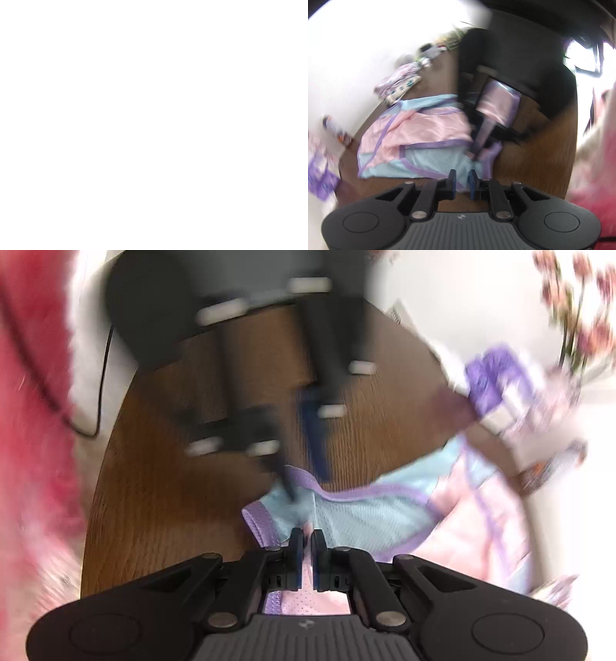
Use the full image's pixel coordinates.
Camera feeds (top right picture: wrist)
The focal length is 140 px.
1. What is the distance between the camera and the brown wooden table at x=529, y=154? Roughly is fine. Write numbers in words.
eighteen centimetres
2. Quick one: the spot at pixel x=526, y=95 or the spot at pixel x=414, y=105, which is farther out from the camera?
the spot at pixel x=414, y=105
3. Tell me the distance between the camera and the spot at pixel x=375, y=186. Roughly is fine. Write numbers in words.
twenty-seven centimetres
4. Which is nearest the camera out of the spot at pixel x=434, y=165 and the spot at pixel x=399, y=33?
the spot at pixel x=434, y=165
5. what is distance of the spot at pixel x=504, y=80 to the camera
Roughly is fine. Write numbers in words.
eleven centimetres
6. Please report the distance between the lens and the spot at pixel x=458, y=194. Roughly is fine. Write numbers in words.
nineteen centimetres
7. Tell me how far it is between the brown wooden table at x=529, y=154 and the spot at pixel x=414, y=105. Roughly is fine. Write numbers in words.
thirty-five centimetres
